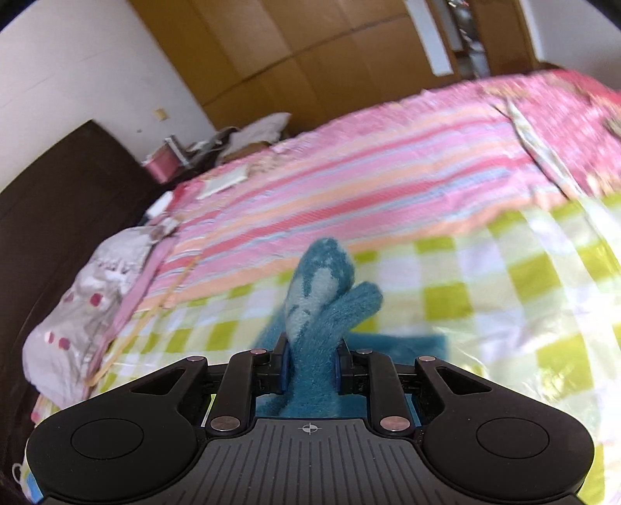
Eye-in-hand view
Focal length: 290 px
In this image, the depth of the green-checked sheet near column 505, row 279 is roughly 0.273 meters.
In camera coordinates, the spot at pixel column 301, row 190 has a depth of 0.655 meters.
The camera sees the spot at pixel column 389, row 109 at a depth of 0.806 meters.
